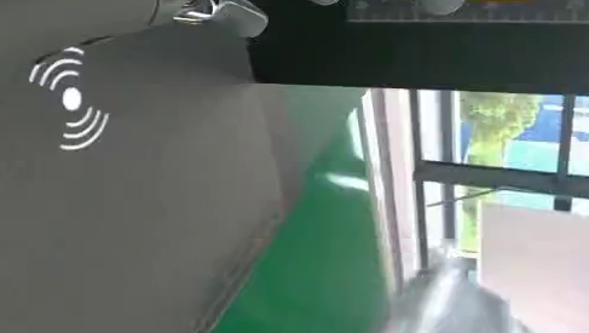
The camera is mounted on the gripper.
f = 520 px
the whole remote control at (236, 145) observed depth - Whole remote control not visible
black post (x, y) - (564, 12)
